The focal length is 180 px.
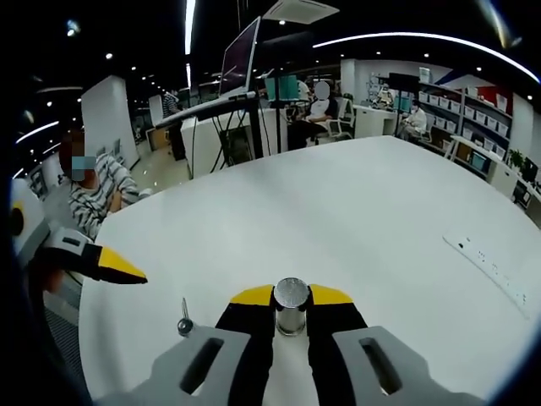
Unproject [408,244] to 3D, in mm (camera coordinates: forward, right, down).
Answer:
(200, 177, 51)

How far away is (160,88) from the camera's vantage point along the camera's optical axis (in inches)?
129.55

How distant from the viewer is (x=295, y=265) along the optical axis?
0.640 feet

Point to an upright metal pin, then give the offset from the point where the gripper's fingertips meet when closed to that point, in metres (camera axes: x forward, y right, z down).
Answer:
(289, 315), offset (-0.029, 0.001, 0.006)

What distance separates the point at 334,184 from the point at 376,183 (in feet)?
0.33

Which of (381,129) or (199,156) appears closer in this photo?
(199,156)

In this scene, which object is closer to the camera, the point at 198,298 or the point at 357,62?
the point at 198,298

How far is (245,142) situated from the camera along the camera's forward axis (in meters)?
2.29

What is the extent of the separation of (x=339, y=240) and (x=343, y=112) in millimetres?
2926

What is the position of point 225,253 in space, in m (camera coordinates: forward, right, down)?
(0.212, -0.071, 0.058)

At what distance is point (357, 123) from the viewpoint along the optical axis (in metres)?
2.90

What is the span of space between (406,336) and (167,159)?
4.10m

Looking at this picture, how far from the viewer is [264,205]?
0.968 ft

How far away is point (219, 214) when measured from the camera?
0.28 metres

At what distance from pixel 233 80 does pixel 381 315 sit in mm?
635

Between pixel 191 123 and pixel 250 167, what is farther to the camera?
pixel 191 123

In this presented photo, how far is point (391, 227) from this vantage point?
231 mm

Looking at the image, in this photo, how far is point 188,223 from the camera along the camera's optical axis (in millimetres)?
263
